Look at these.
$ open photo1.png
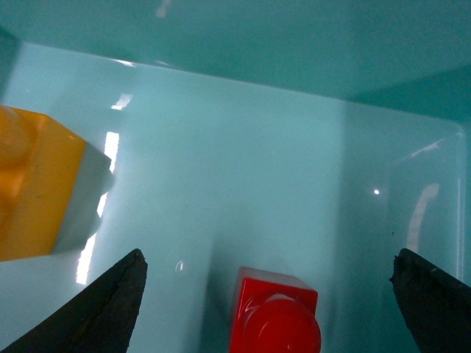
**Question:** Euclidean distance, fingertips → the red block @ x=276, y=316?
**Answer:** About 2.2 centimetres.

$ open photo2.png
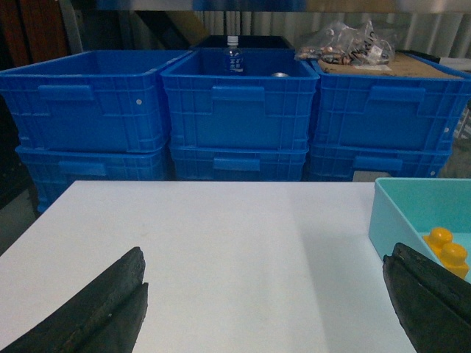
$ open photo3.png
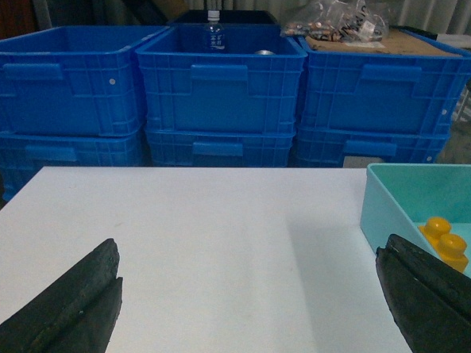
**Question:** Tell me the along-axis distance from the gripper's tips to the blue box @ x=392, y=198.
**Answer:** 22.7 centimetres forward.

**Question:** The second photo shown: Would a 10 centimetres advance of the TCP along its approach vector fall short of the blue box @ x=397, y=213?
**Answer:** yep

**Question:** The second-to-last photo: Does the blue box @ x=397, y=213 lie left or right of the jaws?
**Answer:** Going by the photo, right.

